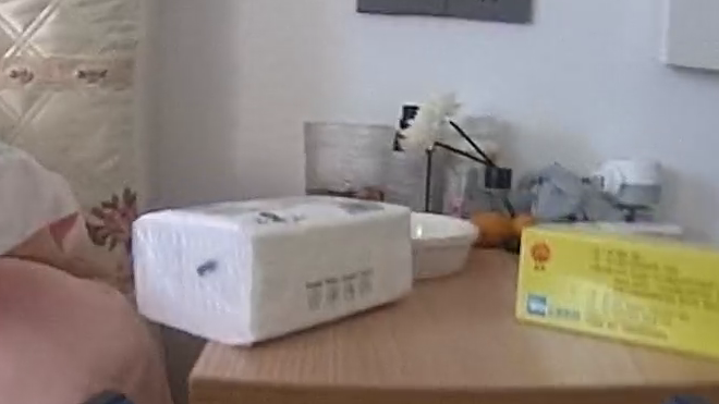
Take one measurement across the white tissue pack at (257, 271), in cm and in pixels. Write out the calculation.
Physical size ≈ 15.8 cm
Edge pixels: (135, 282), (411, 258)
Apparent size = √((411 - 135)² + (282 - 258)²) = 277 px
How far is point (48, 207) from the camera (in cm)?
46.3
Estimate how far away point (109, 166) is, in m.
0.64
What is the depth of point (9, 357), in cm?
40.1
